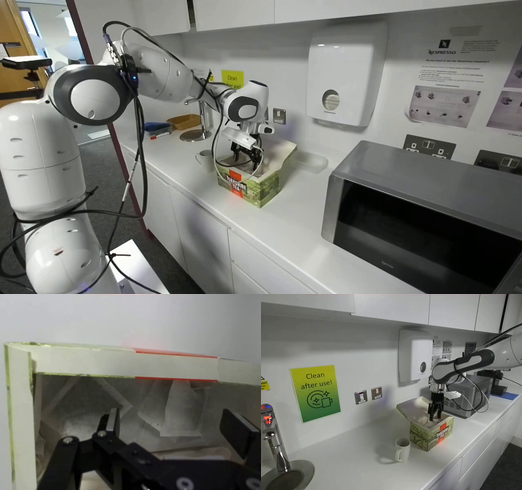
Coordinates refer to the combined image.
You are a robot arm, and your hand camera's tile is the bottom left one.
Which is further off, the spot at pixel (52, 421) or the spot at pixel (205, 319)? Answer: The spot at pixel (205, 319).
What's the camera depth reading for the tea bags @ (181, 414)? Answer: 230 mm.
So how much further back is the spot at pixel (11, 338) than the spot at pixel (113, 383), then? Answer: 44 mm.
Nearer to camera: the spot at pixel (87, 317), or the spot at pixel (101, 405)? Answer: The spot at pixel (101, 405).
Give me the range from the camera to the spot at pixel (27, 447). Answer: 159 mm.
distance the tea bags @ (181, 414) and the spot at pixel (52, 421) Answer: 145 mm.
